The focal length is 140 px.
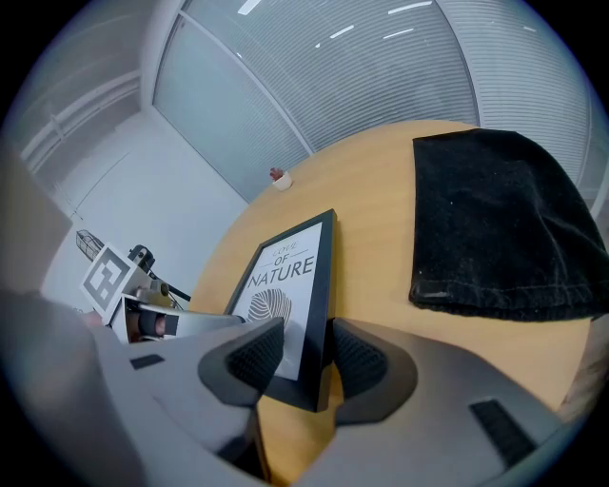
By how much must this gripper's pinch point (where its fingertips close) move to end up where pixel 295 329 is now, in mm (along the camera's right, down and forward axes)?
(-3, 18, 5)

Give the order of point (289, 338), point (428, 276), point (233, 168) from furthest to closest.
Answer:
point (233, 168) → point (289, 338) → point (428, 276)

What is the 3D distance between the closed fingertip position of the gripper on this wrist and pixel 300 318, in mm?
12

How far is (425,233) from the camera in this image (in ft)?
0.349

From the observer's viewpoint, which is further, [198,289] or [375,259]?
[198,289]

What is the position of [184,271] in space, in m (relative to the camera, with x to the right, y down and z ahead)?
(-1.269, 0.261, 1.214)

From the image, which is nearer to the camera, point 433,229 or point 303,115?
point 433,229

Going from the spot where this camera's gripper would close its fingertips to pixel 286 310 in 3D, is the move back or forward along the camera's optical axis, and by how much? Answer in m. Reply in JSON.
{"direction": "forward", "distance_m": 0.020}

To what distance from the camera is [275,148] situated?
100.3 centimetres

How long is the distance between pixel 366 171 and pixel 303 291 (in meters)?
0.267

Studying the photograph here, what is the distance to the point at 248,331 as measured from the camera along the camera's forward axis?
0.255 ft

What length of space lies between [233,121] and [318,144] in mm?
724

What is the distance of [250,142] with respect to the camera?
39.37 inches

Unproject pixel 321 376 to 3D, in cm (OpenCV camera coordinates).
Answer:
(1.0, 9.3, 8.2)

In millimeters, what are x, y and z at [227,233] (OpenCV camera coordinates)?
(-374, -61, 633)

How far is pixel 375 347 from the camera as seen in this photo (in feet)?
0.197

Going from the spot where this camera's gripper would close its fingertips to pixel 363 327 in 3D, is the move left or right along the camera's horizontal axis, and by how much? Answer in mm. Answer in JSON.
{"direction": "right", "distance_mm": 46}

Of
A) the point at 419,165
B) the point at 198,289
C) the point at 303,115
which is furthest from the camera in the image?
the point at 303,115

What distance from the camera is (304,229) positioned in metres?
0.187

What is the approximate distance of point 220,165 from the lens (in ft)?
4.341

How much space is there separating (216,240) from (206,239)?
0.109 m

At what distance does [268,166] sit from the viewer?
1.171 m

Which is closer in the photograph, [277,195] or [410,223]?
[410,223]

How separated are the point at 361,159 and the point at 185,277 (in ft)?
5.742

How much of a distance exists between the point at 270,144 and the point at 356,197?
110.2 cm

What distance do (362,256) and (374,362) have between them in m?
0.109

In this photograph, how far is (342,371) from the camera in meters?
0.083
